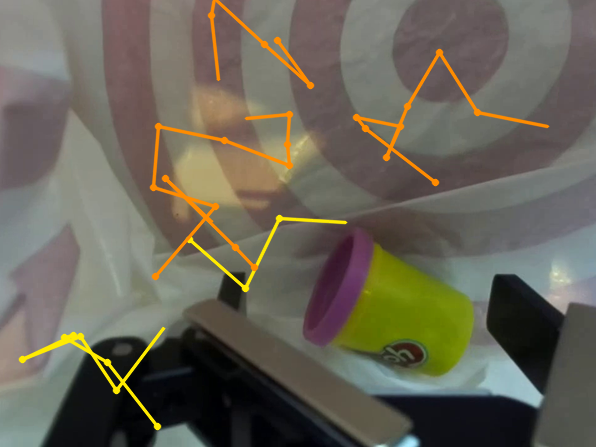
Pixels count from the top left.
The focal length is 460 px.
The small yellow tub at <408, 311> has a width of 0.042 m.
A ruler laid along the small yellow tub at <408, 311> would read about 0.066 m.
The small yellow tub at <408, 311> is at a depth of 0.178 m.
